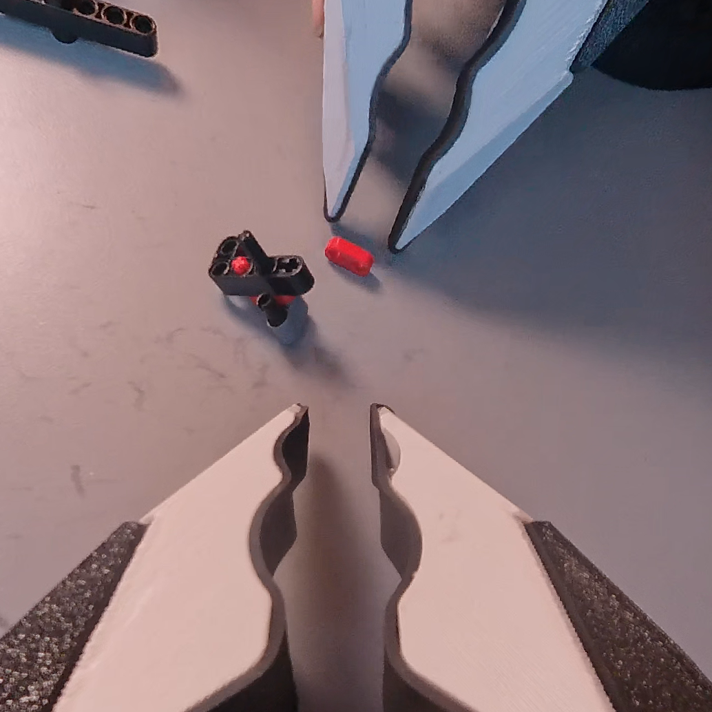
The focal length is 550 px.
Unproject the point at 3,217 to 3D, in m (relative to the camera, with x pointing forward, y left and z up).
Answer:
(0.165, 0.099, 0.036)

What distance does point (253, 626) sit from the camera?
0.070m

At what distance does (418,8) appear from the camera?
24.8 centimetres

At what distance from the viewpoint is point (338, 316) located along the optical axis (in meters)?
0.181

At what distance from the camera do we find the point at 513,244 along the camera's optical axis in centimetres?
21.3

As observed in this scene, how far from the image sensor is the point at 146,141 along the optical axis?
189 mm

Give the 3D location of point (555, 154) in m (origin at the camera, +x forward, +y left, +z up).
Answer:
(0.238, -0.076, 0.073)

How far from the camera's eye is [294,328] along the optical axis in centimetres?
17.2

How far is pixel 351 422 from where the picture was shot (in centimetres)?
16.7

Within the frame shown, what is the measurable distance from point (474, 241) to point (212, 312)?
9.6 centimetres

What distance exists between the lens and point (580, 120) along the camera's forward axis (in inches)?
9.84

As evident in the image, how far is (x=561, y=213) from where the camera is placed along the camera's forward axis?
0.226 m

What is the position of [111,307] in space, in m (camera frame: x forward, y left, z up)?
(0.162, 0.069, 0.012)
